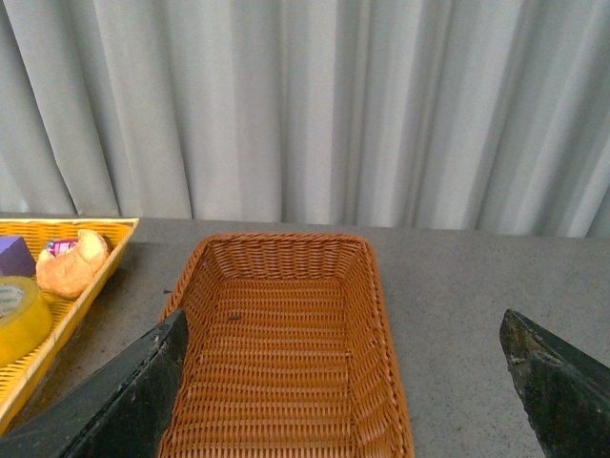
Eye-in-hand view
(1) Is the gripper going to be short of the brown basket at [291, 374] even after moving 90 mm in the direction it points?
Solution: Yes.
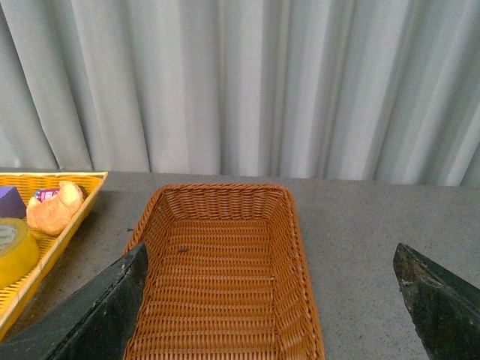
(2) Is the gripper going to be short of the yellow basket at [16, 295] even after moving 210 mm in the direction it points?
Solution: No.
